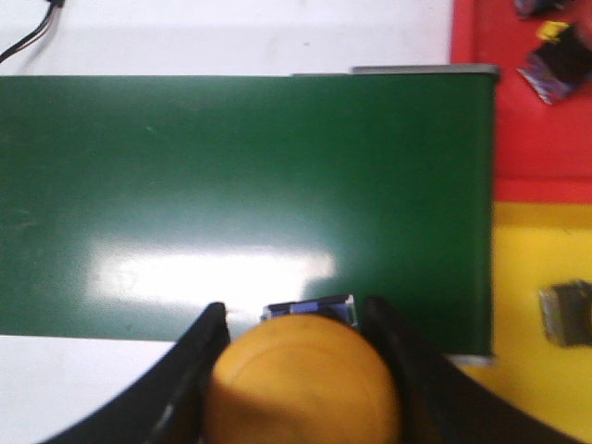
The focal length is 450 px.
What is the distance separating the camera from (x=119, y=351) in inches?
12.09

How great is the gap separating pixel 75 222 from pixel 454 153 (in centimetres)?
20.7

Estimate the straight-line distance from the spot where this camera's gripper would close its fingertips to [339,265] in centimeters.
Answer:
11.7

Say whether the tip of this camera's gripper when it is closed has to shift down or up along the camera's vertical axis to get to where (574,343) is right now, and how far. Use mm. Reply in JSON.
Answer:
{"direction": "down", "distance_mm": 42}

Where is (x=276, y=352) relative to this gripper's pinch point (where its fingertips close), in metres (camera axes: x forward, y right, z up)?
(-0.030, -0.005, 0.005)

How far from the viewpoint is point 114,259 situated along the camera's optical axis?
0.246 meters

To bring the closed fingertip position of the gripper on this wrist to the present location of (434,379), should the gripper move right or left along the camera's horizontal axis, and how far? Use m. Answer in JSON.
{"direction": "right", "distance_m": 0.022}

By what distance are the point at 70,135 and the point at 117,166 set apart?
0.034 meters

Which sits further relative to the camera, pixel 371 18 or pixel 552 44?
pixel 371 18

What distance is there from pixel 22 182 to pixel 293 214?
15.6 cm

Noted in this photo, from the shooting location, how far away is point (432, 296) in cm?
22.4

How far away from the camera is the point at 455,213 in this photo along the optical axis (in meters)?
0.229

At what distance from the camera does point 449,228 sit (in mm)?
229

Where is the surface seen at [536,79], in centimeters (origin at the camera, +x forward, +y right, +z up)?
(29.2, 15.1, 8.5)

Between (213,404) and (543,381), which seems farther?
(543,381)

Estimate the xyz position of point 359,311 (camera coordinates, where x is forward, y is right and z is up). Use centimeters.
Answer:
(22.6, 3.0, -4.9)

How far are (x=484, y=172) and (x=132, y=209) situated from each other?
7.38 inches

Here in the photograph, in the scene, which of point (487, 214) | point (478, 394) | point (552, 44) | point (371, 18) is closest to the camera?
point (478, 394)

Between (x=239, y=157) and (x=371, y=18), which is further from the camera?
(x=371, y=18)

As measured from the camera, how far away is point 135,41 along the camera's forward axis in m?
0.347

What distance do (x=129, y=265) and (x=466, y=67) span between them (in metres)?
0.207

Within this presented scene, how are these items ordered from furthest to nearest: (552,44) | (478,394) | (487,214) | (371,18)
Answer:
(371,18)
(552,44)
(487,214)
(478,394)

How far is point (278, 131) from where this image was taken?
24.7cm

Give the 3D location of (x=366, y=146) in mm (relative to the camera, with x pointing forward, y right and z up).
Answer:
(241, 36, 35)

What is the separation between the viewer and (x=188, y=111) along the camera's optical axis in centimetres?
25.4

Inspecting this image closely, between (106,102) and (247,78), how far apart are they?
8.2cm

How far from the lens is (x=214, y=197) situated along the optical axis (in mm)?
246
